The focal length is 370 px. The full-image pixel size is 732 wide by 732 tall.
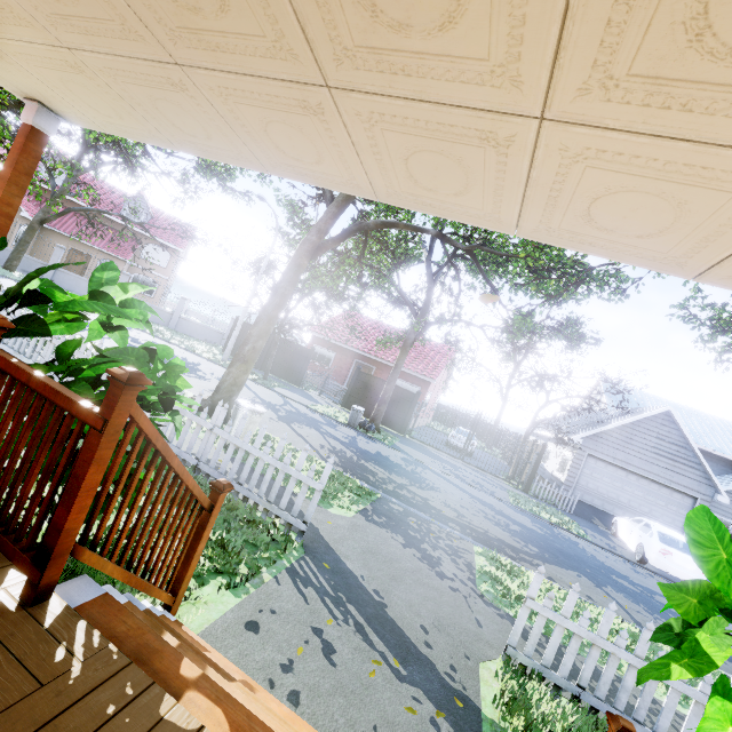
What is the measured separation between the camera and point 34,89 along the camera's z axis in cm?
329

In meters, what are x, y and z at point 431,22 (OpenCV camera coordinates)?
(0.23, -1.18, 1.26)

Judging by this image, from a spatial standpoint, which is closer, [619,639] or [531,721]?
[531,721]

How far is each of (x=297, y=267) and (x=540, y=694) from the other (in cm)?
886

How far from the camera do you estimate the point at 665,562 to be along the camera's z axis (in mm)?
12492

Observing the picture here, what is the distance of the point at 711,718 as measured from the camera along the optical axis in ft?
5.30

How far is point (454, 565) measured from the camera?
6.37 m

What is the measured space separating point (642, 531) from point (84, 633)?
1832cm

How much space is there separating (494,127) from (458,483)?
1420 cm

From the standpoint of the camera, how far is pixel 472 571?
6.47 meters

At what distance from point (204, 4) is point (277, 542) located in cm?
499

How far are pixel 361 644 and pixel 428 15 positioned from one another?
14.7ft

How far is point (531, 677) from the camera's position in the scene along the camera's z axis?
12.5 ft

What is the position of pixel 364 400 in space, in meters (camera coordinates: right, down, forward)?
(-0.10, 2.00, 21.03)

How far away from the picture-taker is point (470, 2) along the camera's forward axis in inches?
45.3

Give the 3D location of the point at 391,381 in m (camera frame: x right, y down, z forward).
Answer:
(1.27, 0.76, 18.06)

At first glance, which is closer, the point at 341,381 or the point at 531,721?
the point at 531,721

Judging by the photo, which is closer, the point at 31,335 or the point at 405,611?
the point at 31,335

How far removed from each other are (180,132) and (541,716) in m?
5.89

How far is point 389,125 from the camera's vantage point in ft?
6.07

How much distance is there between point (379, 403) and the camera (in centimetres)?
1802

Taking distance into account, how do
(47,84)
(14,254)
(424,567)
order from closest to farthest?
(47,84)
(424,567)
(14,254)

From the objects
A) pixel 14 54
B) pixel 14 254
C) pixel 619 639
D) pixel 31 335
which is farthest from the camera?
pixel 14 254
